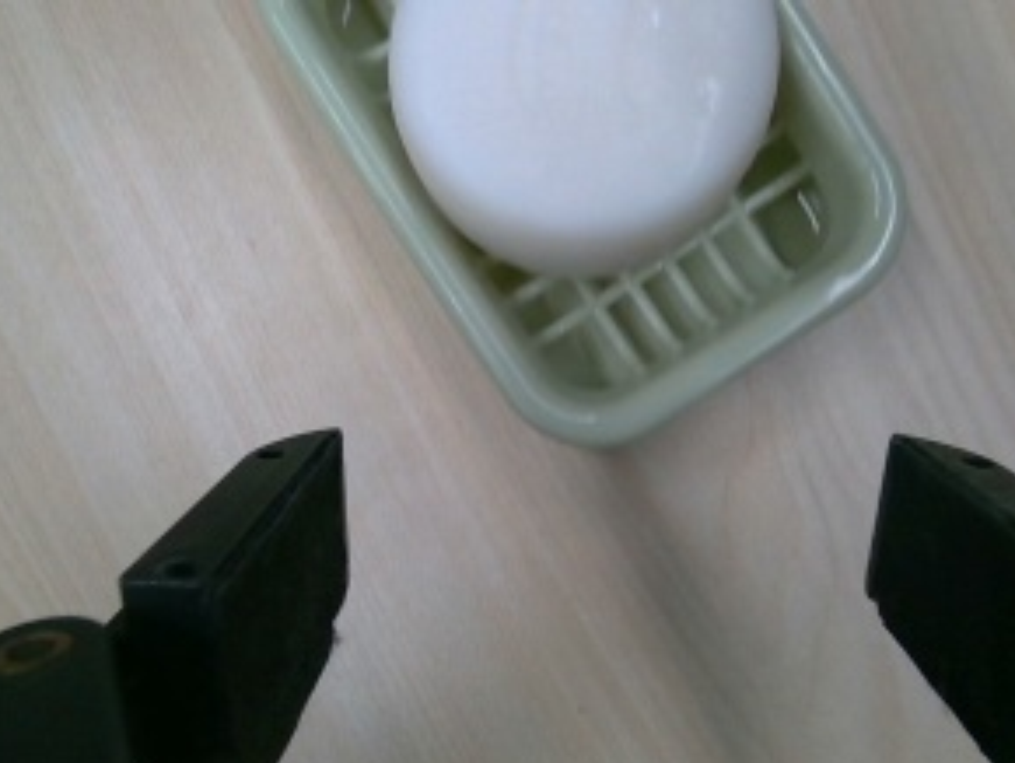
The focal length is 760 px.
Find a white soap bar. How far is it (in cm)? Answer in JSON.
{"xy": [582, 106], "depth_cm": 11.8}
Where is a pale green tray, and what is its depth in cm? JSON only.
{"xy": [603, 348], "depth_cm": 15.7}
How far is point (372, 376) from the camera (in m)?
0.175
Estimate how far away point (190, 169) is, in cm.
17.4
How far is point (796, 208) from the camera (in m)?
0.152
